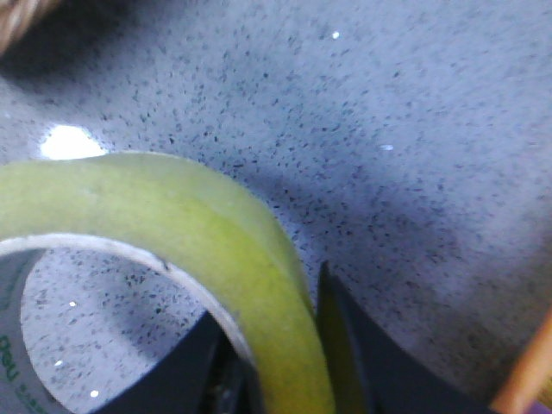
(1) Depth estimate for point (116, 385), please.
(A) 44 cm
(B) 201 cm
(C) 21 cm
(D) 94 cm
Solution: (C) 21 cm
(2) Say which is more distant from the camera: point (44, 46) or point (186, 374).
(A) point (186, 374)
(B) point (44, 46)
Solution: (B) point (44, 46)
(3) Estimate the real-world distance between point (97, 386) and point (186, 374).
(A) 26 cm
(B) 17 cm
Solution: (B) 17 cm
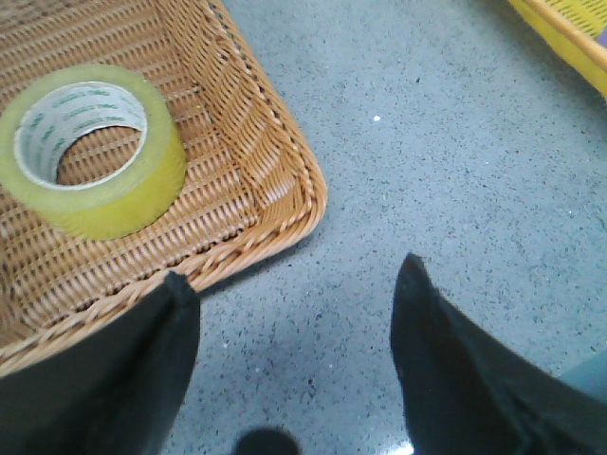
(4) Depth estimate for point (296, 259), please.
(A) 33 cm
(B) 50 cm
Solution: (A) 33 cm
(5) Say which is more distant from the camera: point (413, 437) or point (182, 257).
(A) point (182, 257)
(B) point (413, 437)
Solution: (A) point (182, 257)
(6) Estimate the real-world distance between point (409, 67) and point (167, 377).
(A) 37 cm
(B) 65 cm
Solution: (A) 37 cm
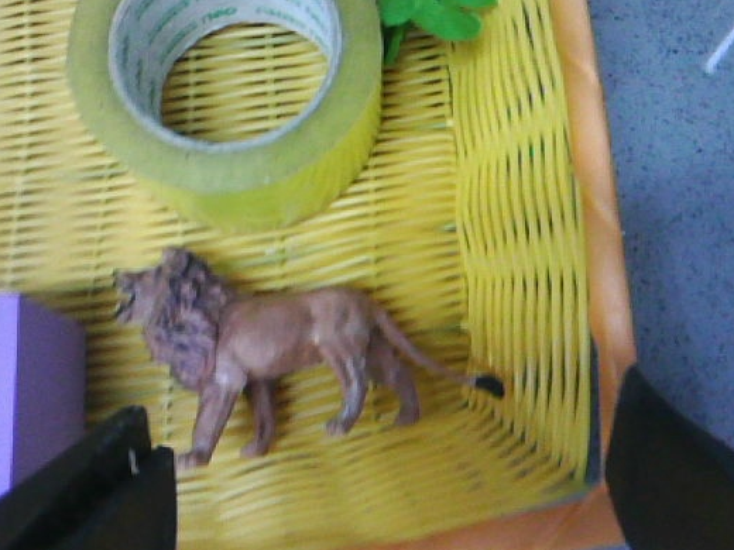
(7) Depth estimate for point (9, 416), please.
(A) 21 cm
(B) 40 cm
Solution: (A) 21 cm
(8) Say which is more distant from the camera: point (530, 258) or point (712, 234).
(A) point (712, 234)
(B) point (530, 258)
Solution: (A) point (712, 234)
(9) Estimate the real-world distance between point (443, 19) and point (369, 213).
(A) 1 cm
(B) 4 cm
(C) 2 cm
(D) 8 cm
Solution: (D) 8 cm
